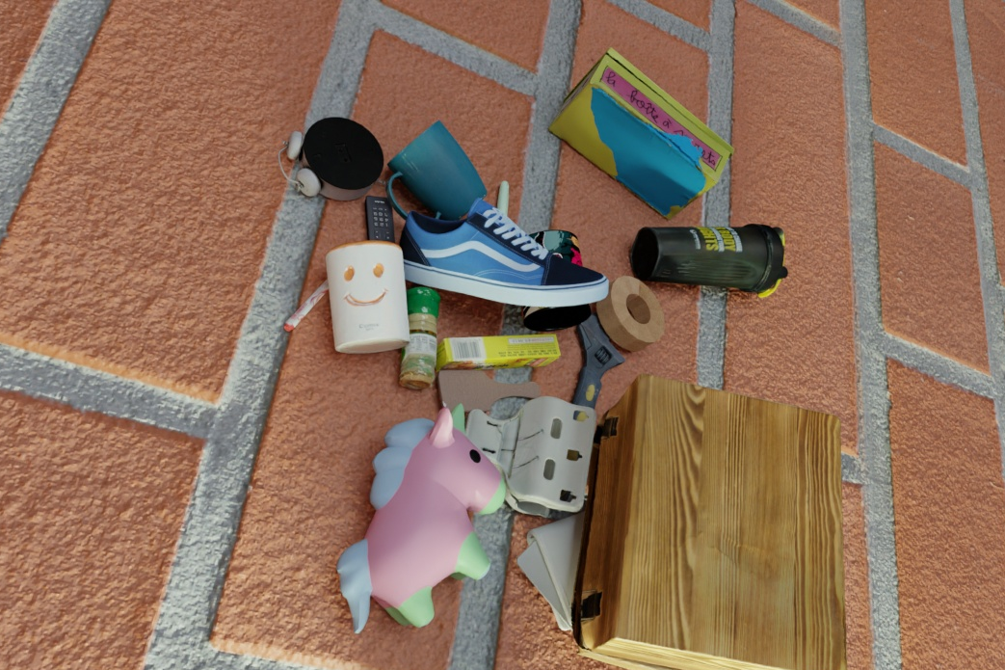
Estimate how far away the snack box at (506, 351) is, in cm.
102.4
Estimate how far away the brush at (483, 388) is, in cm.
101.9
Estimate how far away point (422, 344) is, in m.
0.964
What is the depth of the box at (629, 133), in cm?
119.5
